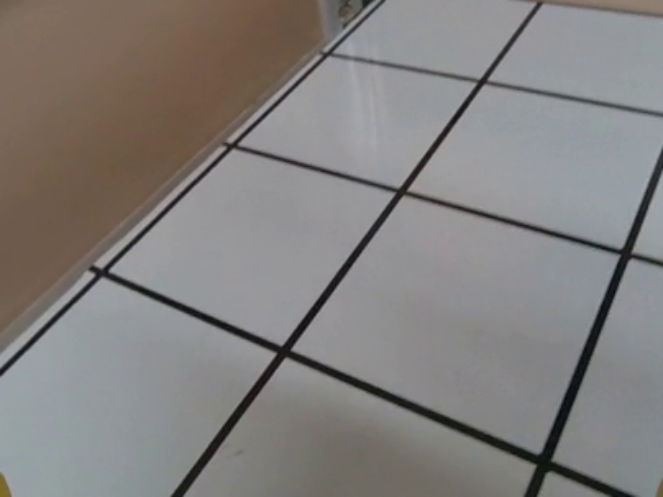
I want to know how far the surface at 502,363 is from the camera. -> 0.229 m
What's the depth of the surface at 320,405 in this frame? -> 0.226 m
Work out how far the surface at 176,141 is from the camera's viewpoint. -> 0.394 m
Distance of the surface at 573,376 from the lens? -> 0.222 m
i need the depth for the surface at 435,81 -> 0.365 m
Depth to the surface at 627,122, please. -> 0.317 m
